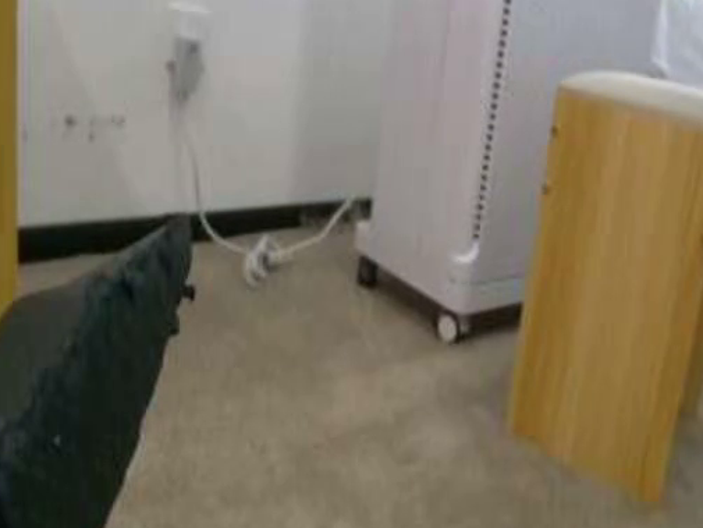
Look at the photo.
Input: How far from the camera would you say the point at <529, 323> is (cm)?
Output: 98.0 centimetres.
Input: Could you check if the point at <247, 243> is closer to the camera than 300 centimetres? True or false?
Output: True.
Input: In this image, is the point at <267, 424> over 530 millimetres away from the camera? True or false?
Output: True.
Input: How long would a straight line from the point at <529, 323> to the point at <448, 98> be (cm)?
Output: 38.3 centimetres.
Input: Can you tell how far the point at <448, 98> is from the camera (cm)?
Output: 121.2 centimetres.
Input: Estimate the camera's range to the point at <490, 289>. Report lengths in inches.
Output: 50.0 inches.
